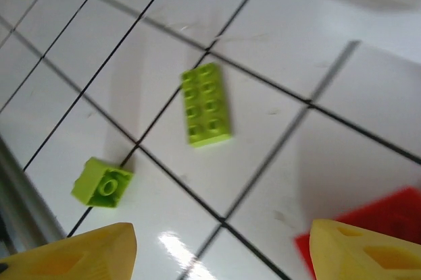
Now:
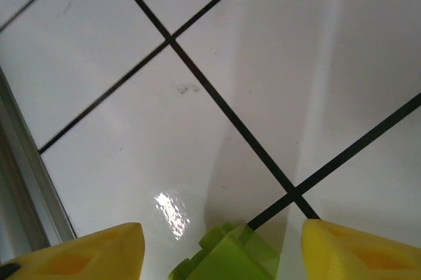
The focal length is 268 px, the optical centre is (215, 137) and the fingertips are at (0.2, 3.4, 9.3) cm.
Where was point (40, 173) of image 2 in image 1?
[29, 190]
